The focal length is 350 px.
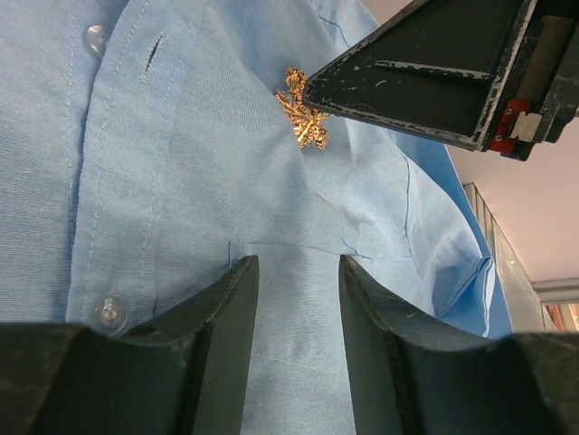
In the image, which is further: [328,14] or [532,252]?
[532,252]

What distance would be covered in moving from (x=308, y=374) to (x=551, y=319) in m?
0.682

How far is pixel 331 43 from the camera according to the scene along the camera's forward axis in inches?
7.76

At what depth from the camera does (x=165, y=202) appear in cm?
12.0

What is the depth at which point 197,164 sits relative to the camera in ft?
0.438

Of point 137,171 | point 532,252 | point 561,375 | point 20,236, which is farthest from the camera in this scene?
point 532,252

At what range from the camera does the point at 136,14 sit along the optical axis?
0.387ft

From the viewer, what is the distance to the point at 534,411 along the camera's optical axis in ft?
0.097

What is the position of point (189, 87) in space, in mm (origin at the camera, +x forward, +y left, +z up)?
(134, 40, 50)

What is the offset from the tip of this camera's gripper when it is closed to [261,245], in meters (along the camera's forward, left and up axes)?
(0.001, 0.015, 0.008)

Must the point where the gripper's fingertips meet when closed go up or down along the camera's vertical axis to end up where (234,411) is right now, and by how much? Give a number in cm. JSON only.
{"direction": "down", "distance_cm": 3.3}

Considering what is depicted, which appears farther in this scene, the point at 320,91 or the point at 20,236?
the point at 320,91

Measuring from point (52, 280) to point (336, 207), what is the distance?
0.138m

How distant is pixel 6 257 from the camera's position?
86 mm

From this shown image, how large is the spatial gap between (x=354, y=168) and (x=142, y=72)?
12.9 cm

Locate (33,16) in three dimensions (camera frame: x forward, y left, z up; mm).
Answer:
(101, 75, 58)

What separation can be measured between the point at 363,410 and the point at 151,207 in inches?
3.42

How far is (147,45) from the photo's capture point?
12.1cm

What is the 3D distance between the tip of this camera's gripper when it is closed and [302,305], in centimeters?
2.3

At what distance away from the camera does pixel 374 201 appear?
22.6 cm

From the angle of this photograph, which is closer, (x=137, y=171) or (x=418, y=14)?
(x=137, y=171)

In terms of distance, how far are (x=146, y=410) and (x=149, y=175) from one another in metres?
0.084

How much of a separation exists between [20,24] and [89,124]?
0.031m

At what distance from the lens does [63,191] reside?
99 millimetres

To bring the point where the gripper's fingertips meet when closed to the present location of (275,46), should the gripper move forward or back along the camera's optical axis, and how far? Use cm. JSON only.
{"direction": "forward", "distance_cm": 2.8}

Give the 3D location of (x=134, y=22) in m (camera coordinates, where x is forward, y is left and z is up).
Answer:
(0.118, 0.054, 0.066)

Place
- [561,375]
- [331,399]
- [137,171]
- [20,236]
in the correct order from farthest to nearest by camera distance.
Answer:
[331,399], [137,171], [20,236], [561,375]
